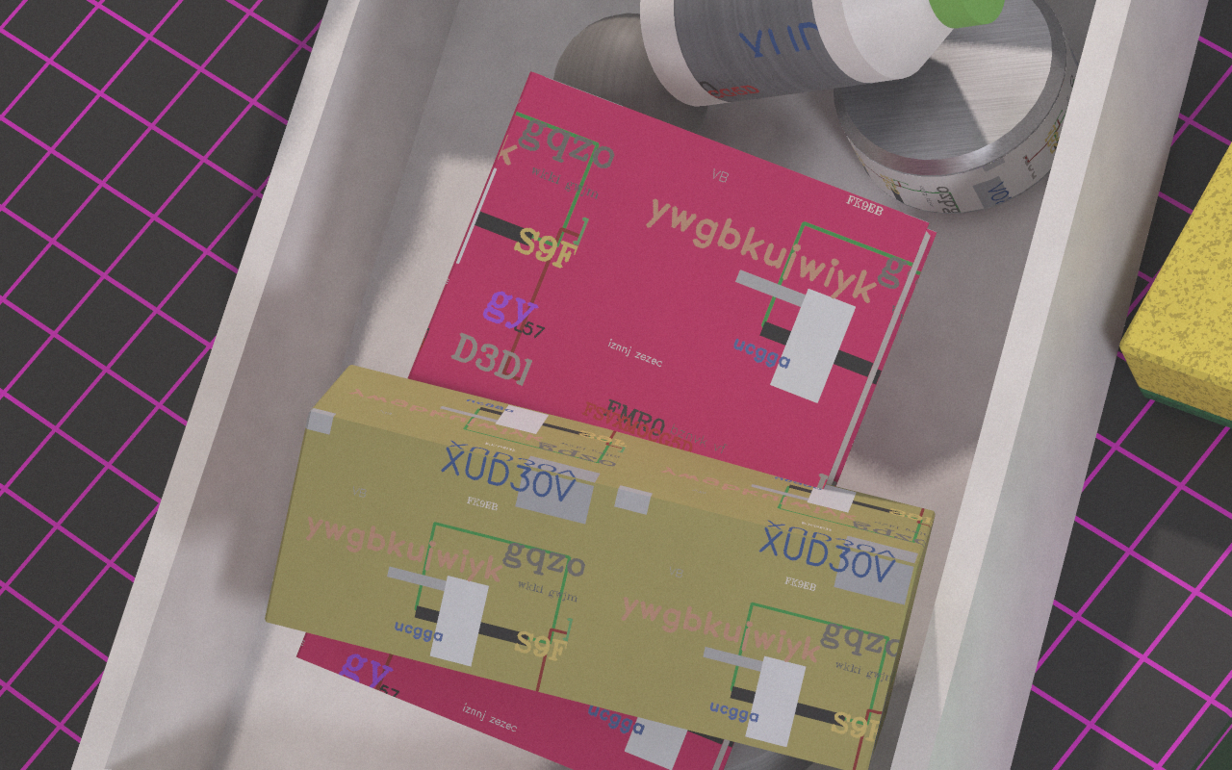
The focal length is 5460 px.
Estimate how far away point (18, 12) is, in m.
2.12
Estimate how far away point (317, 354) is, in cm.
196.8
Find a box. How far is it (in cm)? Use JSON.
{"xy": [599, 567], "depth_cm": 176.1}
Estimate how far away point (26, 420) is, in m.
2.02
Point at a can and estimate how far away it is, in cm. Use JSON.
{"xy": [967, 115], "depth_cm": 191.2}
